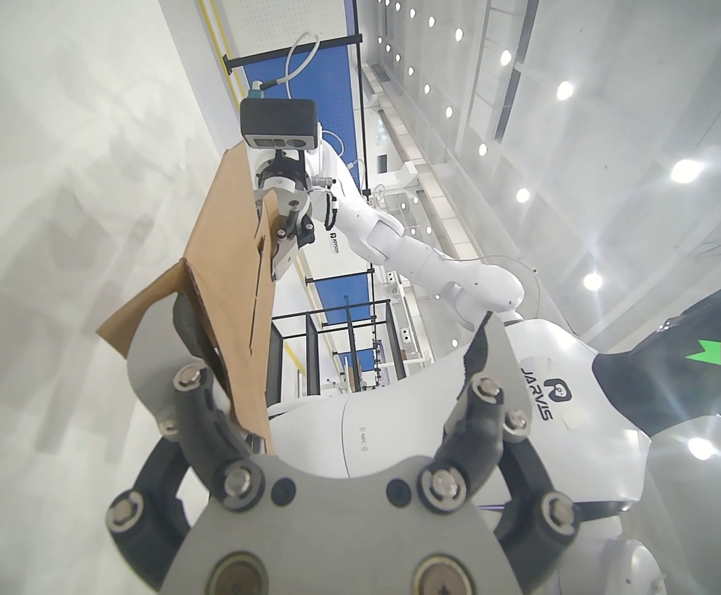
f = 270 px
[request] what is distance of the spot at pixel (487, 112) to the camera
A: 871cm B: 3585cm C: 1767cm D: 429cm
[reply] D: 429cm
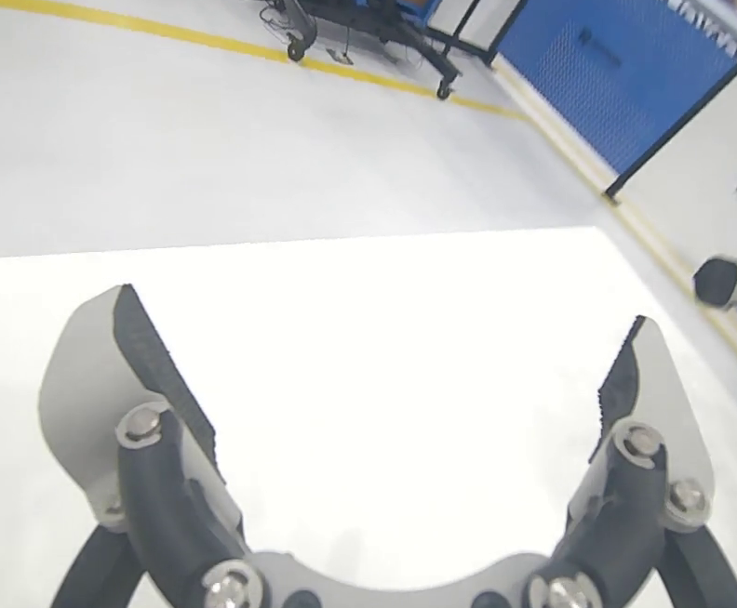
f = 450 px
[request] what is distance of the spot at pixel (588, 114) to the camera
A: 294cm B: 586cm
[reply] A: 294cm
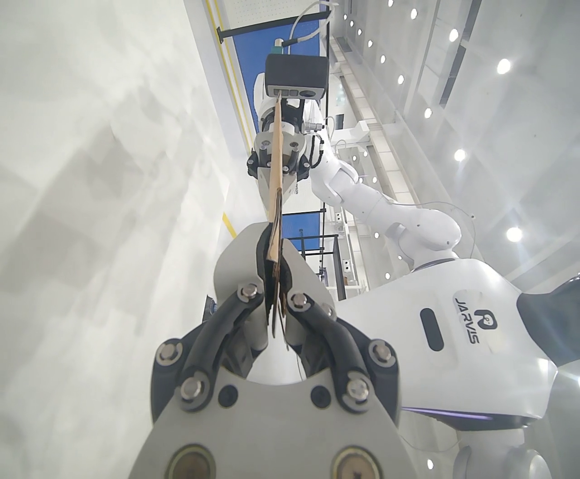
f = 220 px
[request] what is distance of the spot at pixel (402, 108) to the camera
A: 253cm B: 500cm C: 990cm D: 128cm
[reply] B: 500cm
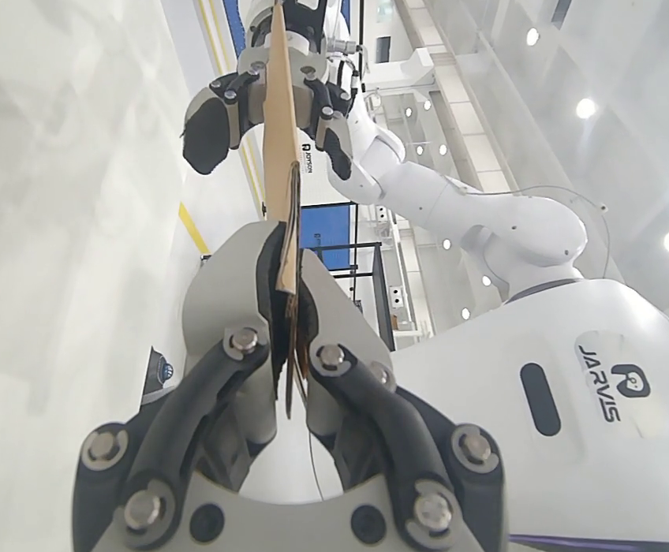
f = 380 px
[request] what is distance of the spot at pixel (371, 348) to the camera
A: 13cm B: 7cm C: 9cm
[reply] C: 9cm
